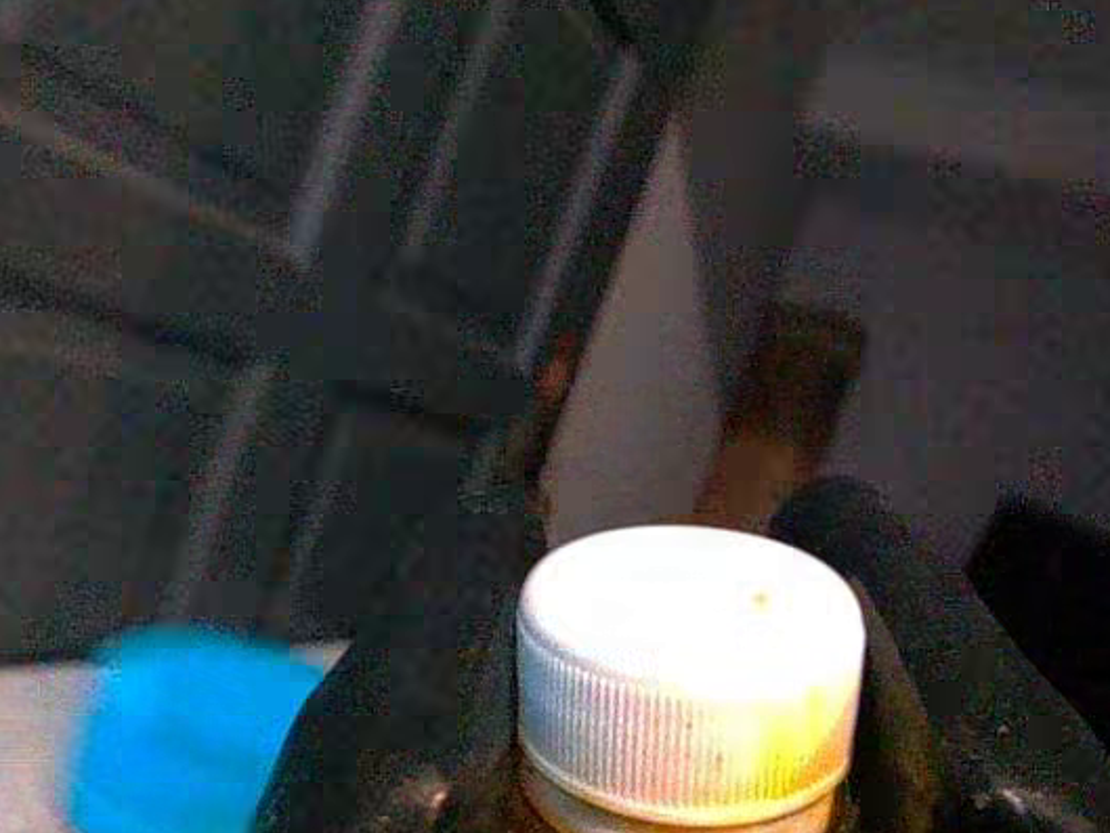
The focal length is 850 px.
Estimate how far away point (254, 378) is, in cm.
57.9
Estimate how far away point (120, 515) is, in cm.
52.2
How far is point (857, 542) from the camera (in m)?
0.077
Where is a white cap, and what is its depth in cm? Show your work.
Location: (691, 653)
Opposite edges: (519, 677), (859, 677)
Span in pixels = 859 - 519 = 340 px
Physical span: about 2.5 cm
Depth = focal length * physical span / span in pixels = 850 * 2.5 / 340 = 6.2 cm
